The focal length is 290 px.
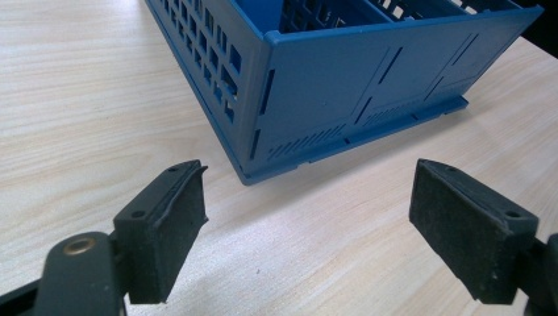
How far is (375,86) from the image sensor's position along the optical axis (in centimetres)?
17.3

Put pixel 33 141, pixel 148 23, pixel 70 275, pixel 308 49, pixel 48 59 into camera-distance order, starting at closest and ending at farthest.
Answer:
1. pixel 70 275
2. pixel 308 49
3. pixel 33 141
4. pixel 48 59
5. pixel 148 23

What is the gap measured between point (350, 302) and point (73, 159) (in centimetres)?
17.2

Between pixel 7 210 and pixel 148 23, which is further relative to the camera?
pixel 148 23

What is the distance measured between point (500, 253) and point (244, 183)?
0.439 feet

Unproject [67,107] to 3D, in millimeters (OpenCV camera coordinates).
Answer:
(-135, -33, 181)

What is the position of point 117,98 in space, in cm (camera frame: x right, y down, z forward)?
(-11.1, -4.1, 19.5)

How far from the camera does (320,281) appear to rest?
0.152m

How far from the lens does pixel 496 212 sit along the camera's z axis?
0.065 meters

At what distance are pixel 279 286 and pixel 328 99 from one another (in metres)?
0.102

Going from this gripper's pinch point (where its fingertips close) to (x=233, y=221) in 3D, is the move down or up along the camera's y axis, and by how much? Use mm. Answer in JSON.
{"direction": "down", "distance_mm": 28}

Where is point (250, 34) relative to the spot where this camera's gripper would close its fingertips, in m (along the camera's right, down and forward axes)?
(-0.021, -0.058, 0.003)

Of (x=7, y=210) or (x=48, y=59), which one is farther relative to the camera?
(x=48, y=59)

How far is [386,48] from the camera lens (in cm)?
14.7

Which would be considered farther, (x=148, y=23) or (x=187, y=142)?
(x=148, y=23)

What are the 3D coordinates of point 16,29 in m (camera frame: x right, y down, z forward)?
(-0.195, -0.096, 0.211)

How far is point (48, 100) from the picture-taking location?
0.592 ft

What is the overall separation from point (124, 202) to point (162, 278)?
4.03 inches

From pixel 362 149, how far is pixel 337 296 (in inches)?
4.39

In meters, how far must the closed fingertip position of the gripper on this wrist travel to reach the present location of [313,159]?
0.086

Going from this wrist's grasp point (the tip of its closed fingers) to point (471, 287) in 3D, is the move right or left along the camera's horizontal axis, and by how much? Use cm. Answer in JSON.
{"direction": "right", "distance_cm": 3.8}

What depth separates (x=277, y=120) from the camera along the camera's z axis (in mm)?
146

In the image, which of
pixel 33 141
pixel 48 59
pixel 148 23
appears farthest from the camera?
pixel 148 23

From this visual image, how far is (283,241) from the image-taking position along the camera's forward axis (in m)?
0.161

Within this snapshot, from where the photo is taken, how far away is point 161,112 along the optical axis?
0.643ft

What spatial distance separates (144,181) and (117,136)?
0.038 m

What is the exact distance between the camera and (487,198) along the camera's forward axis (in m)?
0.071
